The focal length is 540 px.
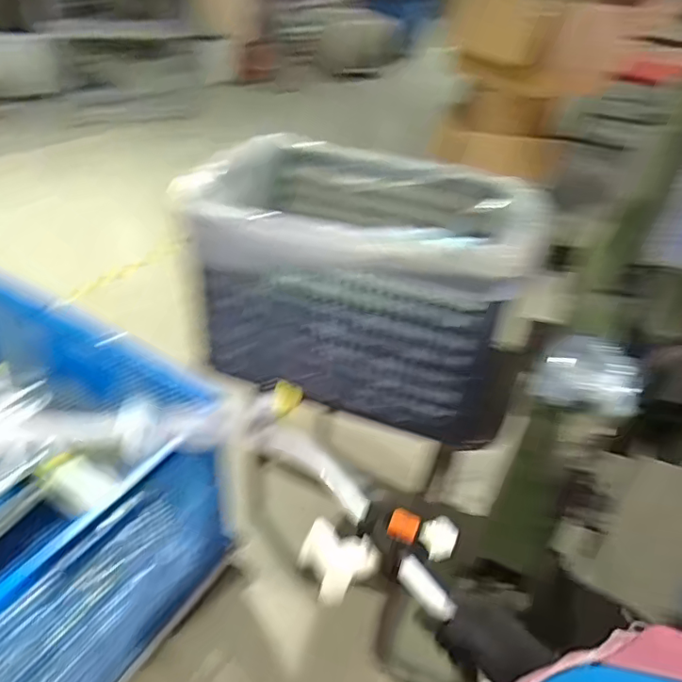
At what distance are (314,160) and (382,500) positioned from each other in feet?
3.970

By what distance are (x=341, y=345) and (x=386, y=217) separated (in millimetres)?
464

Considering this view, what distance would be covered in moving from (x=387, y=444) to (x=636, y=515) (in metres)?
0.954

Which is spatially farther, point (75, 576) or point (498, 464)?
point (498, 464)

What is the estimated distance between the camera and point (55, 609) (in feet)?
3.500

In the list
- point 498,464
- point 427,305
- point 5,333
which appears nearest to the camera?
point 427,305

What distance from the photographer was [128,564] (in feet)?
3.863

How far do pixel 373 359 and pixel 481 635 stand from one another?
608mm

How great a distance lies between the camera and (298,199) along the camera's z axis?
1350 mm

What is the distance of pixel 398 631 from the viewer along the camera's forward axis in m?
1.383

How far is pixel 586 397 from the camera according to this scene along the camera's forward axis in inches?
33.07

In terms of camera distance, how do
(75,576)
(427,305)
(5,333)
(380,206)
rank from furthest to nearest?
(5,333) → (380,206) → (75,576) → (427,305)

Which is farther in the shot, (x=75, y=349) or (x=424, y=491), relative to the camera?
(x=424, y=491)

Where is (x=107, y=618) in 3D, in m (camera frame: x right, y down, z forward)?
(-0.498, 0.593, 1.149)

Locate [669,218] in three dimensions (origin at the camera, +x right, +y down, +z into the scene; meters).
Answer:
(0.283, -0.106, 0.464)

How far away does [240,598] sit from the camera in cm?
152.3

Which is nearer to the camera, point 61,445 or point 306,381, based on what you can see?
point 306,381

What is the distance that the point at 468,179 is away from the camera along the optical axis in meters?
1.214

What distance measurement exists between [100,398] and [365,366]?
80.4 cm

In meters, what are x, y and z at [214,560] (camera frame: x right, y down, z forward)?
(-0.345, 0.598, 1.462)

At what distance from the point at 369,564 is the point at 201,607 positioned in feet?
3.583

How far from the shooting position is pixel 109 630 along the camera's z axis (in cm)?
114.9

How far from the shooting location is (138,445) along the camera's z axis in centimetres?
147.3
